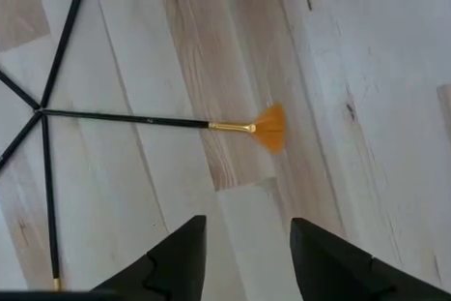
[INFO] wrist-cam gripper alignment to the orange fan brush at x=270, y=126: Right: 23 mm and up: 12 mm.
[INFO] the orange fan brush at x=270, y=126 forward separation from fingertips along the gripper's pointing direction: 116 mm.
